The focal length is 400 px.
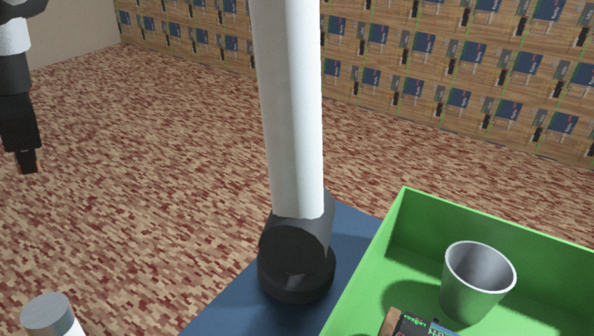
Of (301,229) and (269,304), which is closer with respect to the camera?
(301,229)

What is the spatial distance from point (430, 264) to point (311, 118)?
1.145ft

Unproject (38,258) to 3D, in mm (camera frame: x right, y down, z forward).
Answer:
(-1075, 377, 1644)

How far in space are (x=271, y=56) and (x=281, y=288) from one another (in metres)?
0.32

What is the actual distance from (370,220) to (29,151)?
541 mm

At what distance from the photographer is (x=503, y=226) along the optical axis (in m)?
0.55

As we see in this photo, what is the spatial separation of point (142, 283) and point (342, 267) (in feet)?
3.96

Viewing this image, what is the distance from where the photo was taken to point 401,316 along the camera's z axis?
0.46m

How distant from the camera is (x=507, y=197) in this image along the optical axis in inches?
84.84

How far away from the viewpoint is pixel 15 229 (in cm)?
176.9

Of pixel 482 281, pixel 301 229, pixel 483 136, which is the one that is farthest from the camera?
pixel 483 136

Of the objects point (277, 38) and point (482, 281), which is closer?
point (277, 38)

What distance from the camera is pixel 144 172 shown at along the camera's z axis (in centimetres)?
216.6

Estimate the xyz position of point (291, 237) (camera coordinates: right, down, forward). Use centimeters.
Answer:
(-0.7, 8.8, 49.7)

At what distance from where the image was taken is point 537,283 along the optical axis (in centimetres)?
56.7

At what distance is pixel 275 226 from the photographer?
1.615 ft

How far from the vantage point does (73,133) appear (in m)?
2.46
